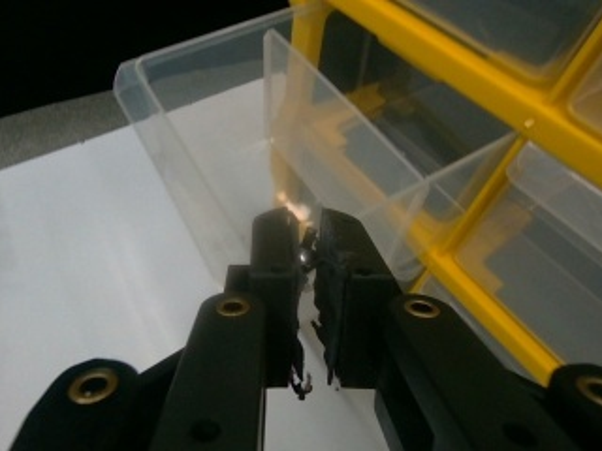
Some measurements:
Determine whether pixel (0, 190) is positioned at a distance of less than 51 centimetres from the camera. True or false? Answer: True.
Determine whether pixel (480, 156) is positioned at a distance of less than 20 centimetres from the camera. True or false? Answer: True.
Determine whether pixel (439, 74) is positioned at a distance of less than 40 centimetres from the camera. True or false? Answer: True.
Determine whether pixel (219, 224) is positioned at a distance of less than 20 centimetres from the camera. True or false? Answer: True.
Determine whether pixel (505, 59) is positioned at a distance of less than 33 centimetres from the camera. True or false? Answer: True.
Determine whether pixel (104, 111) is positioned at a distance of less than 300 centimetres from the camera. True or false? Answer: True.
